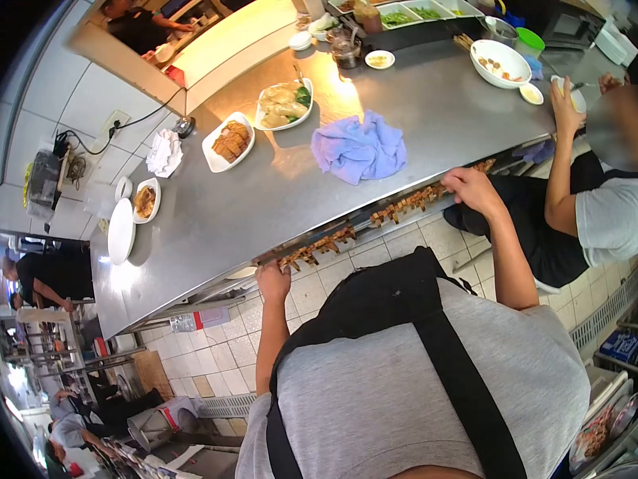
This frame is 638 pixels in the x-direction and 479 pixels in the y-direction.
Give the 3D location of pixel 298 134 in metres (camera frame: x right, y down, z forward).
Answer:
(-0.055, -0.254, 0.557)

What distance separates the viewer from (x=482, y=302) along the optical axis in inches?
7.86

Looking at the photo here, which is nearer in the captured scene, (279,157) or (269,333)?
(269,333)

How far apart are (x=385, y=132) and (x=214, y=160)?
1.396ft

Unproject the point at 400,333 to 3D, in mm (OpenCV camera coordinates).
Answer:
(77, 89, 213)

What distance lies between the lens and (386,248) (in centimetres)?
124.9

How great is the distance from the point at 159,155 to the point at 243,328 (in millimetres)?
1230

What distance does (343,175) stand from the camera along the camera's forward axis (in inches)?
19.42

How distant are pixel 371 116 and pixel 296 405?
1.783 ft

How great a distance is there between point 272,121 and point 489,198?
48.7 centimetres

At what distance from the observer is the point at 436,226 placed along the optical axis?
1.177m

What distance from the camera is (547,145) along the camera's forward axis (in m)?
0.489

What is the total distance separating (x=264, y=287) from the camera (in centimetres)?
55.7

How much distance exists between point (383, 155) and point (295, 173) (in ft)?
0.659

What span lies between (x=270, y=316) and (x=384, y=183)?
0.366 m

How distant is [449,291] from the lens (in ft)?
0.732

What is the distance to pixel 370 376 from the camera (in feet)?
0.626

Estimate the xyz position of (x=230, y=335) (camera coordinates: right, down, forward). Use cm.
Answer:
(-62.6, 65.1, 152.6)

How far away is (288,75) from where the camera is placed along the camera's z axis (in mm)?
600
